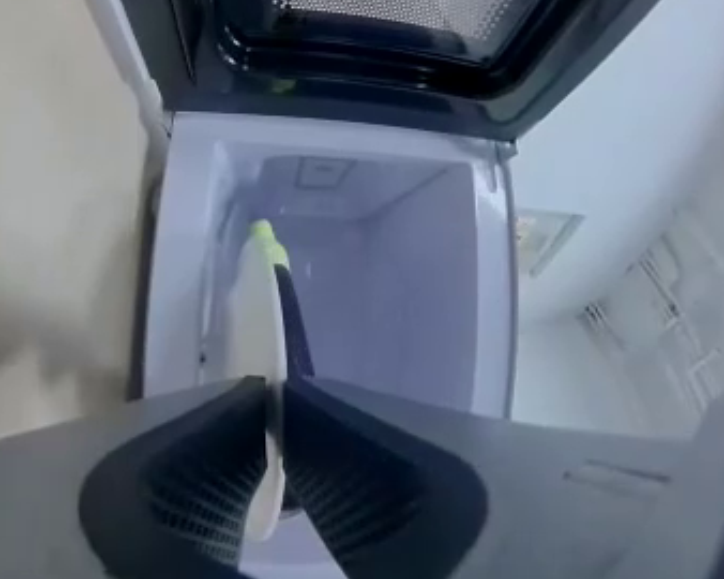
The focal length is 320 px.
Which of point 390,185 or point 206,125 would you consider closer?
point 206,125

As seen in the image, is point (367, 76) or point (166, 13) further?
point (367, 76)

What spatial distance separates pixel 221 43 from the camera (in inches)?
4.43

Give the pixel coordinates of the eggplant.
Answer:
(290, 324)

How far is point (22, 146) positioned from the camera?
0.06 meters

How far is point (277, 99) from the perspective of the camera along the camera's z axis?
0.15 m

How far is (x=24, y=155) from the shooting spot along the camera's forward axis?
66 mm

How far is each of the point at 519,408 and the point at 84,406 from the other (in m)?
2.18

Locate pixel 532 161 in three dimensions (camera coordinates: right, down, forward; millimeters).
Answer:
(648, -436, 1126)

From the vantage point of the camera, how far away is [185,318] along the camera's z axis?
17.0 centimetres

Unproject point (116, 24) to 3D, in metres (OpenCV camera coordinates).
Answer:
(-0.104, -0.117, 0.085)

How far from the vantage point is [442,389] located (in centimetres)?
26.7

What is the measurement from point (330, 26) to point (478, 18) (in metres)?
0.07

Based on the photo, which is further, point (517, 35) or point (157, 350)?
point (157, 350)

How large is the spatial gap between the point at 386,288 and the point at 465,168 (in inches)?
7.91

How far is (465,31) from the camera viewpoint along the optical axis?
0.430 ft

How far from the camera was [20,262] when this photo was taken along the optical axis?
0.243 feet

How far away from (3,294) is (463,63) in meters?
0.23
